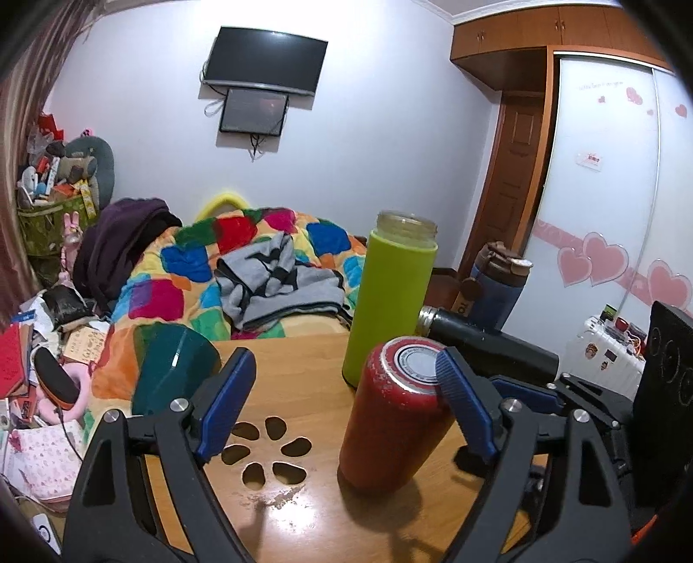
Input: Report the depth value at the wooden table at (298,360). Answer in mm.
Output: ~304 mm
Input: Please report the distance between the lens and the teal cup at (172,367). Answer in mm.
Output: ~171 mm
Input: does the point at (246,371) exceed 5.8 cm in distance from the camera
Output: yes
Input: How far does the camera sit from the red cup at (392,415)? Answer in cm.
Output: ~11.3 cm
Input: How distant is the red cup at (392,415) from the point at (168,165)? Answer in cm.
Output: ~189.9 cm
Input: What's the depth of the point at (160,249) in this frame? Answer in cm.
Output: ~64.2 cm
